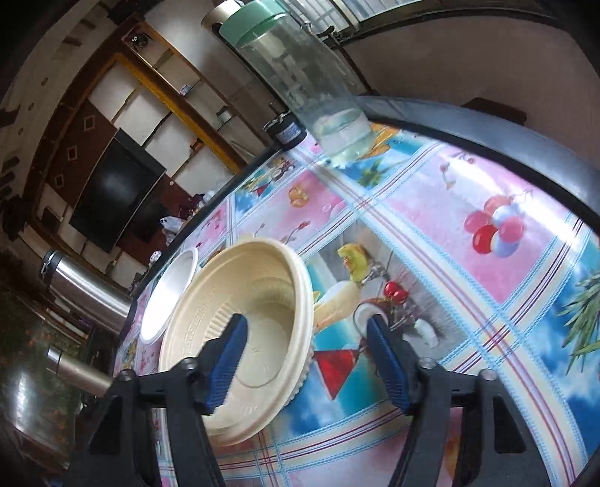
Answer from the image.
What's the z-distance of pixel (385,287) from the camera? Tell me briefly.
About 14 cm.
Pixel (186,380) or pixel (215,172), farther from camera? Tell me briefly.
Pixel (215,172), I'd say.
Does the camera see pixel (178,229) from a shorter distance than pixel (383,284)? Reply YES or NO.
NO
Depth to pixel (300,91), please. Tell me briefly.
The camera is 20 cm from pixel (300,91).
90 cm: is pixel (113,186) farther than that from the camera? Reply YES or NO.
YES
